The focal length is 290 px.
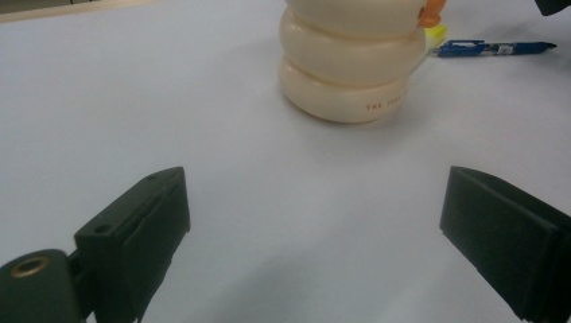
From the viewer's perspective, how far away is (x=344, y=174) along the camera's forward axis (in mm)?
188

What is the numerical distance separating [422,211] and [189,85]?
200 millimetres

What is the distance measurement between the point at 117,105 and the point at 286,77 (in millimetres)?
130

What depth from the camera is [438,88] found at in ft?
0.86

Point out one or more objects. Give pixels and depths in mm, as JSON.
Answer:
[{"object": "blue pen", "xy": [496, 47], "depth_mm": 305}, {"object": "yellow marker", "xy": [438, 34], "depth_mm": 314}, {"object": "cream ribbed cup", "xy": [349, 61], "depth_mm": 177}]

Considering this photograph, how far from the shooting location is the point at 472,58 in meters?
0.30

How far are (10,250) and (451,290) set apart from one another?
218 millimetres

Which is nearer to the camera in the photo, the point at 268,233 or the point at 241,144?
the point at 268,233

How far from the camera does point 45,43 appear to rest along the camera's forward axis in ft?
0.91

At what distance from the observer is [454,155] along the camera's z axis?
0.20m

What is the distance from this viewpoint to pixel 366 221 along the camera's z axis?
16.5 centimetres

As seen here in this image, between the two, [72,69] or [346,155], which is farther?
[72,69]

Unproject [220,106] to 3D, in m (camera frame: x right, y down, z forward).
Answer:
(-0.051, -0.043, 0.227)

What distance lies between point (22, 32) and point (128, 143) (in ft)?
0.69

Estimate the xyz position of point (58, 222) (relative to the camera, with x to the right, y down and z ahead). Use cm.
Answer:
(-12.2, 3.3, 15.5)

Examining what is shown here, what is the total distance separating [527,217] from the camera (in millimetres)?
65

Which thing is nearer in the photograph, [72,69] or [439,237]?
[439,237]

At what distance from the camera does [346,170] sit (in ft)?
0.62
